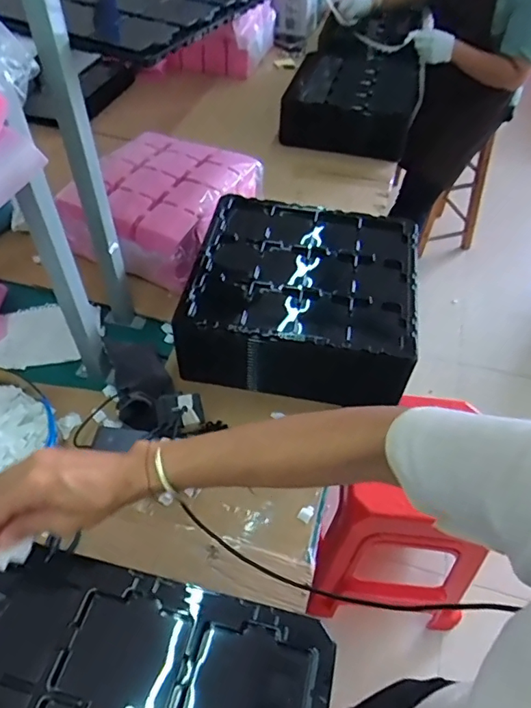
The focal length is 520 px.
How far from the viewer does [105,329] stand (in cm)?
98.2

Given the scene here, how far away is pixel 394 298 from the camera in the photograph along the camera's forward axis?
2.756 ft

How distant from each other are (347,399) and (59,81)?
604 mm

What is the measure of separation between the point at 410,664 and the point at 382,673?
73 mm

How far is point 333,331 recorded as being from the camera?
78.7 centimetres

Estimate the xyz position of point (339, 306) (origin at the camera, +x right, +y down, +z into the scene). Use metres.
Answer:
(0.118, -0.076, 0.827)

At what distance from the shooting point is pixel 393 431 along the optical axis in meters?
0.404

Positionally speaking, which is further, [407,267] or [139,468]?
[407,267]

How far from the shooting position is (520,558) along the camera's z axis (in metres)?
0.284

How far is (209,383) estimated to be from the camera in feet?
2.899

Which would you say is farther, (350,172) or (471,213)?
(471,213)

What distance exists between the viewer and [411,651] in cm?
128.5

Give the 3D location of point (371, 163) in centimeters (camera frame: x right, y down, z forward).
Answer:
(27.2, -48.6, 133.2)

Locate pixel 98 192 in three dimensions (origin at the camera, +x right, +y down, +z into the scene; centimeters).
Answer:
(-24.7, -23.8, 77.1)

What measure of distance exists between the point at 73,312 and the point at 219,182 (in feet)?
1.380

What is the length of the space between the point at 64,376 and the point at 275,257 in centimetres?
42.2

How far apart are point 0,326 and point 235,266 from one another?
1.479 feet

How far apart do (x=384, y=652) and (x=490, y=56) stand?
1.719m

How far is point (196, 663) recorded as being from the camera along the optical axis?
0.431 meters

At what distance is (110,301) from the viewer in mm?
968

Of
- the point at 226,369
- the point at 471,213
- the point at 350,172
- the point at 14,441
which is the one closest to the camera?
the point at 14,441

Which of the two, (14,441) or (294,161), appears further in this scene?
(294,161)

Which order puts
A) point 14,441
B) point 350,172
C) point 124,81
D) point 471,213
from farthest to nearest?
point 471,213 → point 124,81 → point 350,172 → point 14,441
